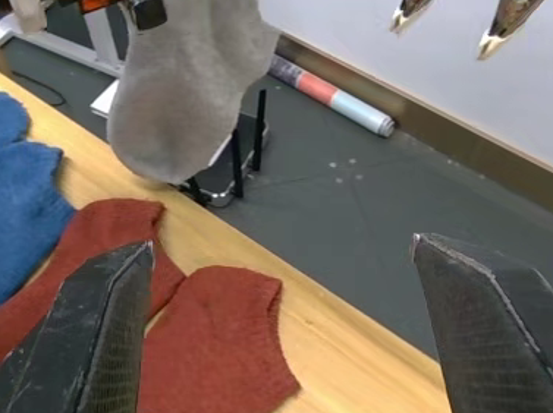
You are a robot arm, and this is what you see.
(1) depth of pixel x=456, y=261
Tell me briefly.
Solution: Approximately 9.0 cm.
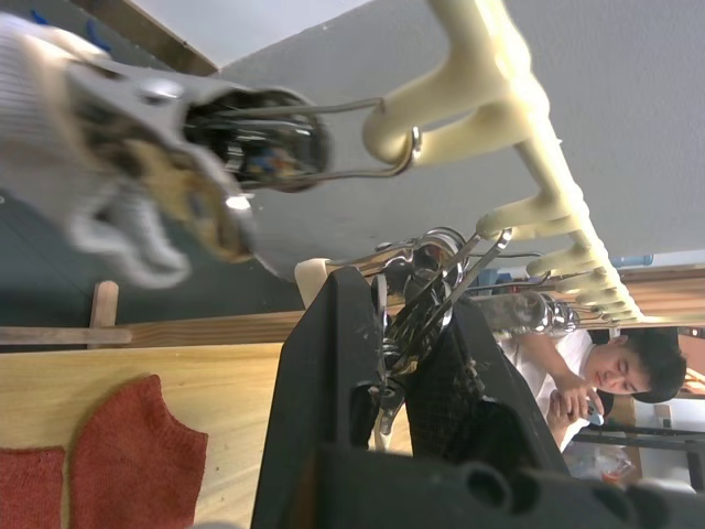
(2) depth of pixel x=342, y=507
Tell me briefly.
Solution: Approximately 4.3 cm.
